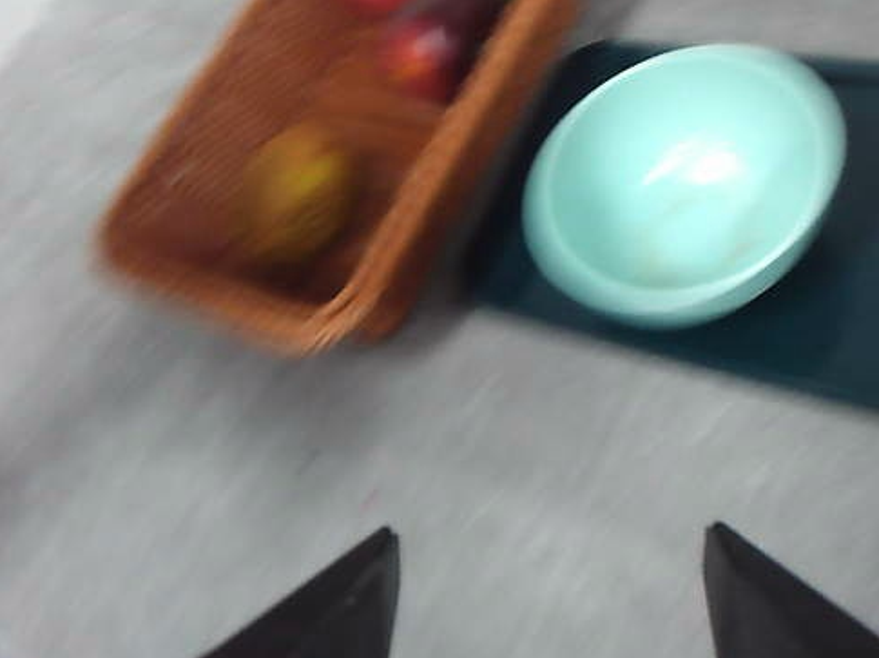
If a pan meant to centre the golden fruit at pixel (299, 194) went the wrong way, which edge of the view would the golden fruit at pixel (299, 194) drift toward, right or left?

left

If the camera swivels sideways, in which direction, right or left, is the bowl at pixel (685, 176) lost before it is ever centred?

left

Could a small leftward step, from the camera's view, help line the gripper up with the golden fruit at pixel (299, 194)?

yes

To push the bowl at pixel (685, 176) off the nearer of the photo's left and right edges, which side of it do I poke, left or right?

left

